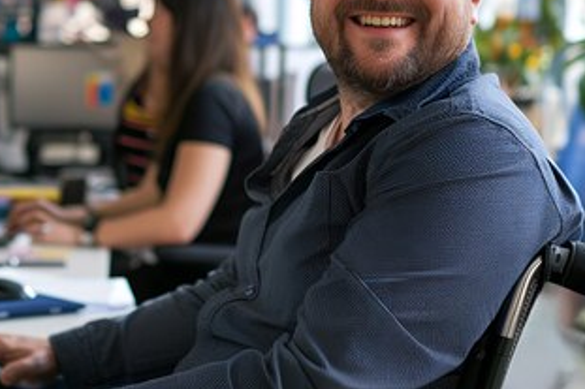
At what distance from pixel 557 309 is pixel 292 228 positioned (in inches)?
126

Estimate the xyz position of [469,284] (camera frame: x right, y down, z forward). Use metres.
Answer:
(0.17, 0.09, 1.35)

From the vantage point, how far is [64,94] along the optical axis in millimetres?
5828

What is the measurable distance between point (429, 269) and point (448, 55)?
0.34m

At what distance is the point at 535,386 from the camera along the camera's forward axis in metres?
4.21

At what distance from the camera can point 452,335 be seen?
4.43 ft

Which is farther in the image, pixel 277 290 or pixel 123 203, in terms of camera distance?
pixel 123 203

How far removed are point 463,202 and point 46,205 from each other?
94.1 inches

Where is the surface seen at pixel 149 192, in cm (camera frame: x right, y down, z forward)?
(-39, -1, 387)

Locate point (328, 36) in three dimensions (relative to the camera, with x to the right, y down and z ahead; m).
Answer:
(0.04, -0.18, 1.63)

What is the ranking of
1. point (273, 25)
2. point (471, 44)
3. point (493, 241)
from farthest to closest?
point (273, 25), point (471, 44), point (493, 241)

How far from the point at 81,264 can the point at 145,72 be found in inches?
56.3

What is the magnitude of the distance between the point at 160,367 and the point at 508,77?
355 cm

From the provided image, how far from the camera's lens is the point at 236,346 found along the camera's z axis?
5.30 feet

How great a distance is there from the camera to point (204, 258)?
3.39 metres

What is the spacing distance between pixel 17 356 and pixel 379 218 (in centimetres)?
69

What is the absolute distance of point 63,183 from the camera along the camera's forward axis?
4134 millimetres

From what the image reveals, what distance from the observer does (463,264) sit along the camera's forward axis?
1.35 metres

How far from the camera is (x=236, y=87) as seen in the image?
3.58 metres

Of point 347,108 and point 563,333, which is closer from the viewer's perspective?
point 347,108

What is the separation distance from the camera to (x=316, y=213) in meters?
1.50

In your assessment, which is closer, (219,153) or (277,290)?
(277,290)

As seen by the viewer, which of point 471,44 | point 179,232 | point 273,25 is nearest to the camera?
point 471,44
